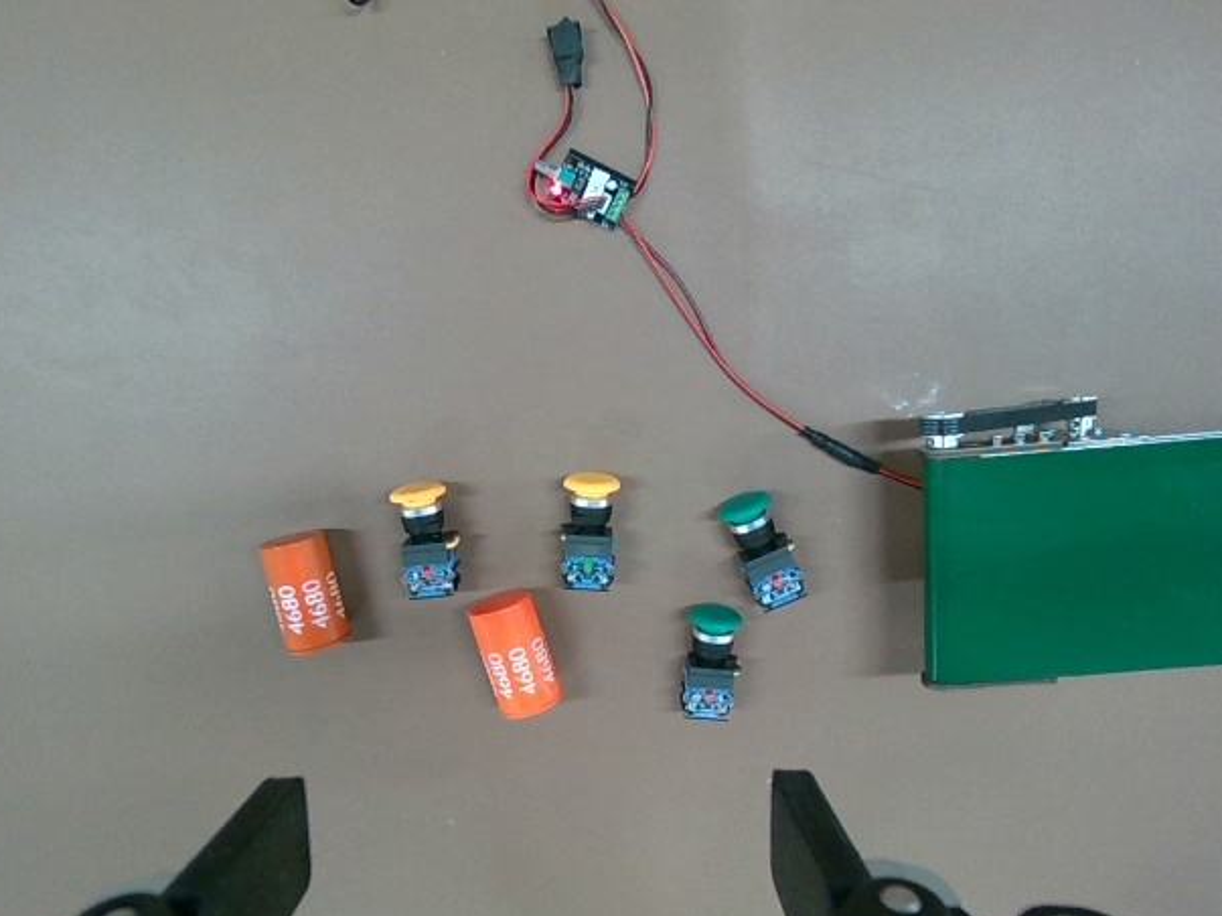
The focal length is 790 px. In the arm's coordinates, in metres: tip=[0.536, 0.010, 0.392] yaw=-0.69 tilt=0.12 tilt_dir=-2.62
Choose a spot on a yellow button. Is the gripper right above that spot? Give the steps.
Yellow button: pixel (584, 485)
Spot straight below the gripper: (604, 467)
Error right in the picture ≈ -0.013 m
Error up in the picture ≈ -0.007 m
Picture right, in the arm's axes = (cos(yaw), sin(yaw)) = (cos(-0.69), sin(-0.69)) = (0.771, -0.637)
Picture up, in the arm's axes = (-sin(yaw), cos(yaw)) = (0.637, 0.771)
Move = error right * picture right + error up * picture up = -0.013 * (0.771, -0.637) + (-0.007) * (0.637, 0.771) = (-0.014, 0.003) m
Goal = tip + move = (0.536, 0.010) + (-0.014, 0.003) = (0.522, 0.013) m
Distance to move = sqrt((-0.014)^2 + 0.003^2) = 0.014 m
Lined up (within 0.02 m)? 0.014 < 0.02, so yes
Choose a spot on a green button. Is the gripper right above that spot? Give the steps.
Green button: pixel (738, 511)
Spot straight below the gripper: (604, 467)
Error right in the picture ≈ 0.092 m
Error up in the picture ≈ -0.027 m
Picture right, in the arm's axes = (cos(yaw), sin(yaw)) = (cos(-0.69), sin(-0.69)) = (0.771, -0.637)
Picture up, in the arm's axes = (-sin(yaw), cos(yaw)) = (0.637, 0.771)
Move = error right * picture right + error up * picture up = 0.092 * (0.771, -0.637) + (-0.027) * (0.637, 0.771) = (0.054, -0.079) m
Goal = tip + move = (0.536, 0.010) + (0.054, -0.079) = (0.590, -0.069) m
Distance to move = sqrt(0.054^2 + (-0.079)^2) = 0.096 m
Lined up (within 0.02 m)? 0.096 >= 0.02, so no
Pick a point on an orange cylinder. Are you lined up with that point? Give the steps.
Orange cylinder: pixel (307, 598)
Spot straight below the gripper: (604, 467)
Error right in the picture ≈ -0.205 m
Error up in the picture ≈ -0.082 m
Picture right, in the arm's axes = (cos(yaw), sin(yaw)) = (cos(-0.69), sin(-0.69)) = (0.771, -0.637)
Picture up, in the arm's axes = (-sin(yaw), cos(yaw)) = (0.637, 0.771)
Move = error right * picture right + error up * picture up = -0.205 * (0.771, -0.637) + (-0.082) * (0.637, 0.771) = (-0.210, 0.067) m
Goal = tip + move = (0.536, 0.010) + (-0.210, 0.067) = (0.326, 0.077) m
Distance to move = sqrt((-0.210)^2 + 0.067^2) = 0.220 m
Lined up (within 0.02 m)? 0.220 >= 0.02, so no
